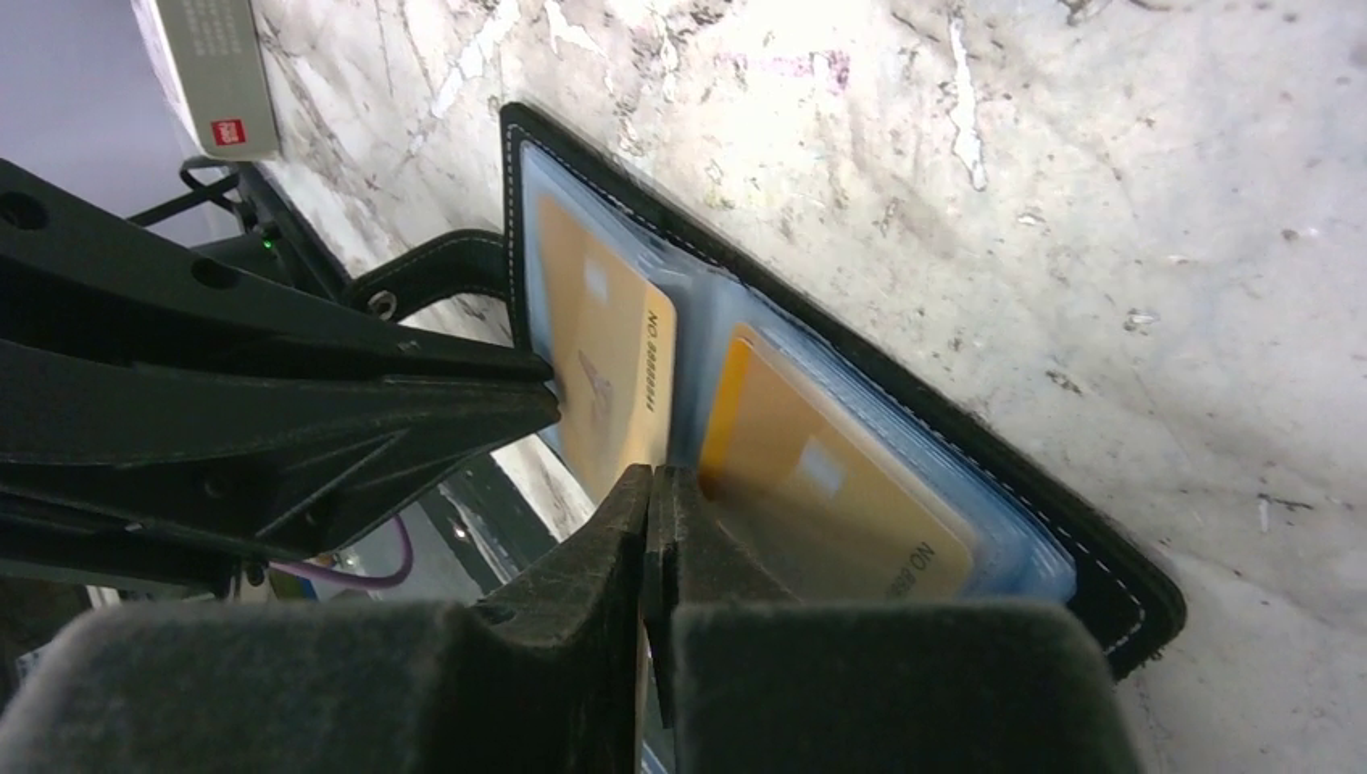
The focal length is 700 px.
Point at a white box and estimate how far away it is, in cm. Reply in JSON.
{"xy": [197, 31], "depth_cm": 28.7}
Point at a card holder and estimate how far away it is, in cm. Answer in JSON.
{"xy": [1127, 603], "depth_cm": 8.7}
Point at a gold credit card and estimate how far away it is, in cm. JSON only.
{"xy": [610, 310], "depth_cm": 15.1}
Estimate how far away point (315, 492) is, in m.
0.171
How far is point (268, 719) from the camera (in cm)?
3.0
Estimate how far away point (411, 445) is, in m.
0.177
